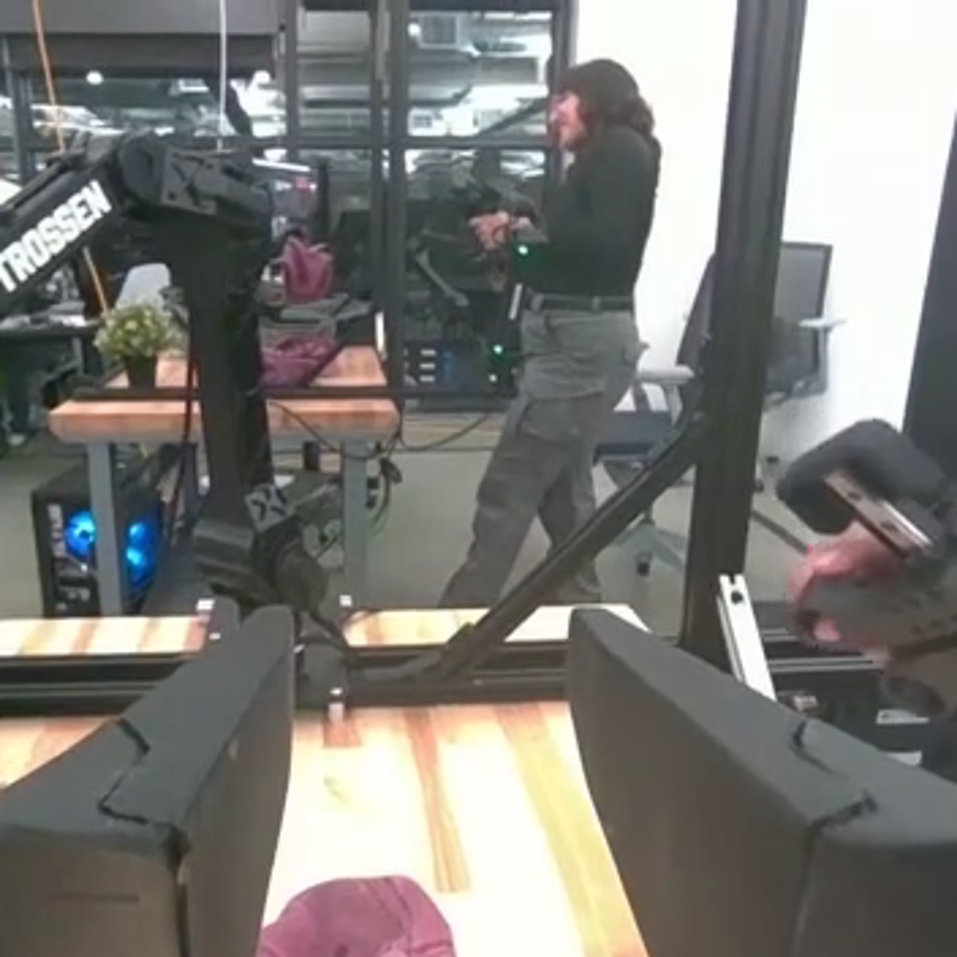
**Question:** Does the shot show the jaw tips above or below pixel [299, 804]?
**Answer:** above

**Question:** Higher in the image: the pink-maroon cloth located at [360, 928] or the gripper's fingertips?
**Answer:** the gripper's fingertips

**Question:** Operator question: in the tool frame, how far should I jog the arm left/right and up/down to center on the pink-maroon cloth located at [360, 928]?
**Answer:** left: 0.4 inches; down: 11.2 inches

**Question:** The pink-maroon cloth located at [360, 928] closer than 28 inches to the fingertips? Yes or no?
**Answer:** yes

